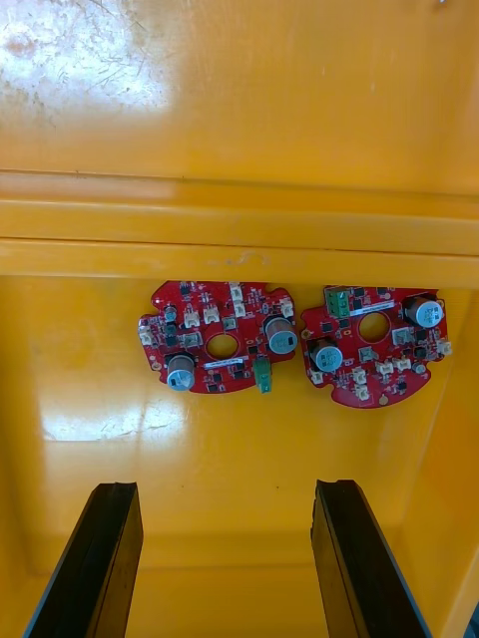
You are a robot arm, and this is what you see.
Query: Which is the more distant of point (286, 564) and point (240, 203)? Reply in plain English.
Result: Point (286, 564).
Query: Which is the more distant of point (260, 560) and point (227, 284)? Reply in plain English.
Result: Point (260, 560).
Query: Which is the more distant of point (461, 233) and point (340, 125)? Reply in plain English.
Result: Point (340, 125).
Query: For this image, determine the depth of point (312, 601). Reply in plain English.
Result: 30.9cm or so.
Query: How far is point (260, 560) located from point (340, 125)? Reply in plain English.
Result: ~33.0cm
